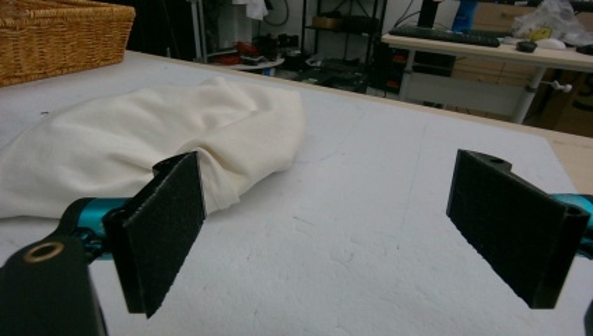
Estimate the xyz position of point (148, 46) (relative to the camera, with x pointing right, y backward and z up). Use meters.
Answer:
(-0.884, -1.821, 0.735)

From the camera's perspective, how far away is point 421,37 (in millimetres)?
1253

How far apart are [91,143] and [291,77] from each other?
304.5 centimetres

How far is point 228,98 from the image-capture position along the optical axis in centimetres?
22.1

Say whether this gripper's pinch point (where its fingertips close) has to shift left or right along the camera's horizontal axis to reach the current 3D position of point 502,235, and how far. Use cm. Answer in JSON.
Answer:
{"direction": "right", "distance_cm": 4.7}

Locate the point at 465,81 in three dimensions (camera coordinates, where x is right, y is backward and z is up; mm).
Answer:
(891, -1584, 456)

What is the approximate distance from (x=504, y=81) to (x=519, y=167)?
5.610 feet

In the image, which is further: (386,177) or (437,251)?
(386,177)

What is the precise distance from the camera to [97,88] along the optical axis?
40.0 centimetres

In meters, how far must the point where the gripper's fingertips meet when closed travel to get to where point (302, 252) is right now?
0.07

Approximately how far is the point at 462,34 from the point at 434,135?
1254 mm

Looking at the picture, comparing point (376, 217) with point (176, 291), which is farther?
point (376, 217)

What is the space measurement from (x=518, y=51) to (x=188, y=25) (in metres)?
1.89

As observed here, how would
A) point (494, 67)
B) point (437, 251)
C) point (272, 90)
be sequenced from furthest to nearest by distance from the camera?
point (494, 67)
point (272, 90)
point (437, 251)

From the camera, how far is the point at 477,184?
9.1 centimetres

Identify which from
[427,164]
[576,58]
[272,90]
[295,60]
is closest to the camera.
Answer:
[272,90]

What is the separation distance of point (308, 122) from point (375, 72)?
97.19 inches

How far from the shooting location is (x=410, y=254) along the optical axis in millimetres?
178

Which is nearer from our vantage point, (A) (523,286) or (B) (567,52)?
(A) (523,286)

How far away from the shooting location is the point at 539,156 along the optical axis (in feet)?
0.98

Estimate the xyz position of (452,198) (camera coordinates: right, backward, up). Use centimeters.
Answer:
(5.5, -10.6, -1.0)

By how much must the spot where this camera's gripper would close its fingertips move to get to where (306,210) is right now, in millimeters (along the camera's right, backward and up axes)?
(-1, -94, -20)

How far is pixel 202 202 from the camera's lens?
0.11 m

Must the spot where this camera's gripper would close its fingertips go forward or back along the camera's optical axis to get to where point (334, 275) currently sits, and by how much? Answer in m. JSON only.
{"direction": "forward", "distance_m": 0.050}

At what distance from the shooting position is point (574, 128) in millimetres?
1663

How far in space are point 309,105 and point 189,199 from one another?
1.006 ft

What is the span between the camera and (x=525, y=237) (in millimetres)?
74
